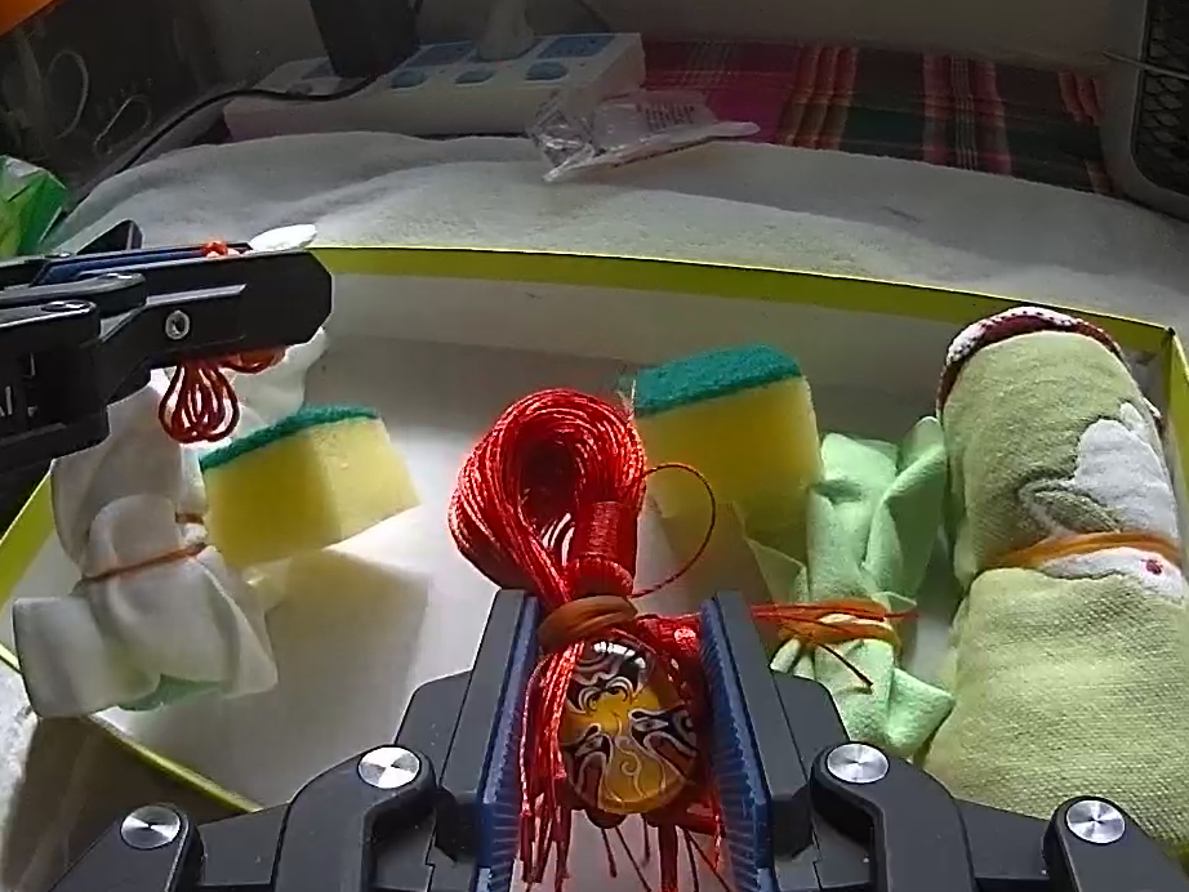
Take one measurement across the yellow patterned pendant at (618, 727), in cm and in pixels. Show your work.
Real size ≈ 1.8 cm
Edges: (559, 737), (689, 715)
Size in the image = √((689 − 559)² + (737 − 715)²) = 132 px
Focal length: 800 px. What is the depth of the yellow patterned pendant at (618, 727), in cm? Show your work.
Distance from the camera = focal length × real size / size in the image = 800 × 1.8 / 132 = 10.9 cm
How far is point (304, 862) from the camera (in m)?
0.060
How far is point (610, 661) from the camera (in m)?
0.108
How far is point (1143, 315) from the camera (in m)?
0.209
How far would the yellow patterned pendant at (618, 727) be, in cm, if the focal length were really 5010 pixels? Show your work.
Distance from the camera = focal length × real size / size in the image = 5010 × 1.8 / 132 = 68.3 cm
